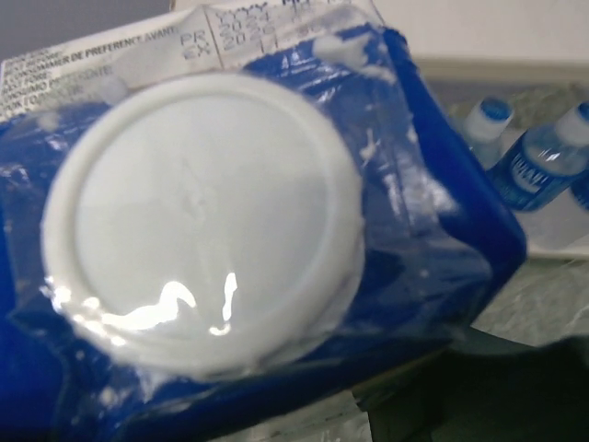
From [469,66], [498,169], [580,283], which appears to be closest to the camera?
[469,66]

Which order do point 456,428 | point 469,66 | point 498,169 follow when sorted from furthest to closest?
point 498,169, point 469,66, point 456,428

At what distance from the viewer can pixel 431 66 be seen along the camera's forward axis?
0.710 ft

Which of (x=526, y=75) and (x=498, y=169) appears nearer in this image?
(x=526, y=75)

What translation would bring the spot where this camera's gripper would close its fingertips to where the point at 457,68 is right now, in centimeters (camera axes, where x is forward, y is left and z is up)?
(6.8, -10.6, 11.2)

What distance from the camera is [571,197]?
38.2 centimetres

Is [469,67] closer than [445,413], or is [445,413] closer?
[445,413]

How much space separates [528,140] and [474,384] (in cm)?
37.3

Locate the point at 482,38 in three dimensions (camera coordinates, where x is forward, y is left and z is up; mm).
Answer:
(216, -115, 112)

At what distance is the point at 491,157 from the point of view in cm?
31.8

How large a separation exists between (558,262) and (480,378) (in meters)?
0.61

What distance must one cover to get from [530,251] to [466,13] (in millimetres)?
343

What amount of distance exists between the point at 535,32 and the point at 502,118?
7.8 cm

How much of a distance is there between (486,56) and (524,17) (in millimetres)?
44

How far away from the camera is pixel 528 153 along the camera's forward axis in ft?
1.07

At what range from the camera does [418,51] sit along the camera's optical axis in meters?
0.21

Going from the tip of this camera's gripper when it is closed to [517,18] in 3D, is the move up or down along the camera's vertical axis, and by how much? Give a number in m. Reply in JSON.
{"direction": "up", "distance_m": 0.145}

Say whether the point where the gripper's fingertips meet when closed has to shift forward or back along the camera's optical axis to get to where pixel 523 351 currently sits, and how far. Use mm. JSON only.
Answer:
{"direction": "back", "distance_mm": 117}

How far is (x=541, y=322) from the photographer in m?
0.48

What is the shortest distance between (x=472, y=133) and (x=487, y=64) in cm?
9.7

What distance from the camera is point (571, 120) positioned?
0.29 meters

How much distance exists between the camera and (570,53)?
0.685ft

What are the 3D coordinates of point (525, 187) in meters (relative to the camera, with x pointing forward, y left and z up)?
(0.341, -0.221, 0.034)

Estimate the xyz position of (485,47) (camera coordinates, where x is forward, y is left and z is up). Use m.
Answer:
(0.212, -0.115, 0.105)

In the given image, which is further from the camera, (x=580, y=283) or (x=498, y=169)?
(x=580, y=283)

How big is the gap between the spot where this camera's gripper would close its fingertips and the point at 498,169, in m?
0.31

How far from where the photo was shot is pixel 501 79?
221mm
